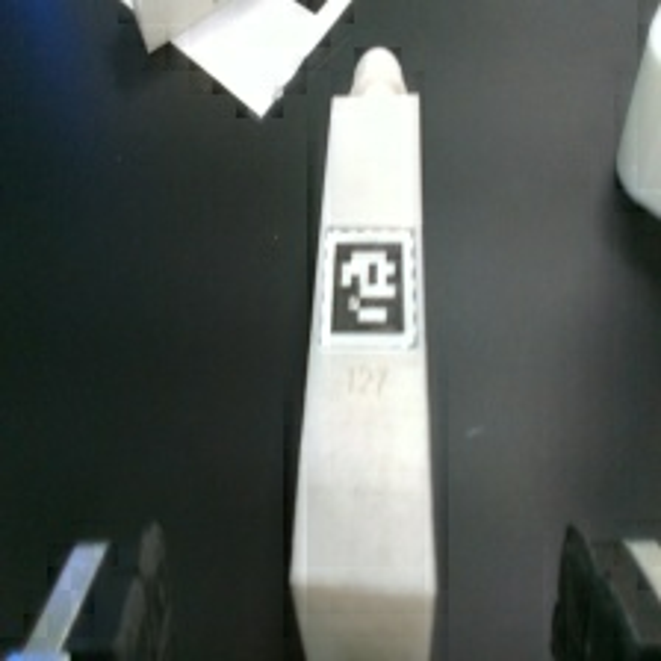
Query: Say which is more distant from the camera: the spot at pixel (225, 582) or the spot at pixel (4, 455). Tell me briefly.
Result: The spot at pixel (4, 455) is farther.
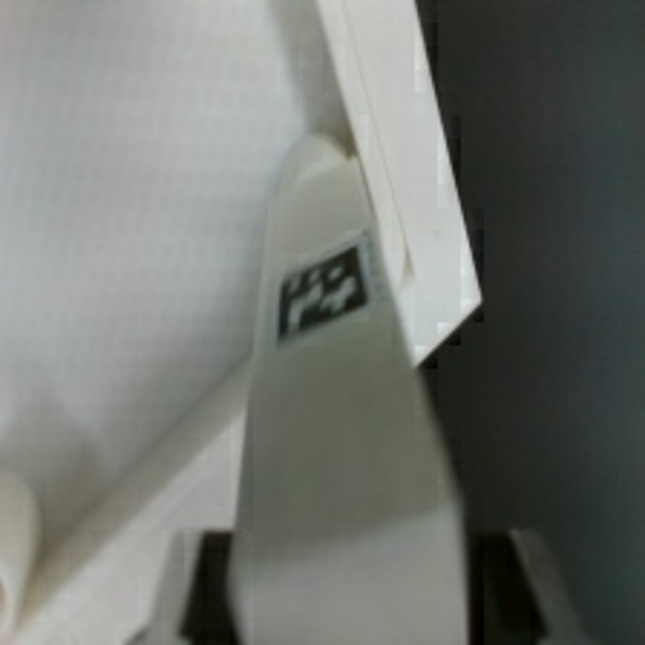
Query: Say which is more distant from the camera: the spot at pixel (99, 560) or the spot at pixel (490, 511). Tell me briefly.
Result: The spot at pixel (490, 511) is farther.
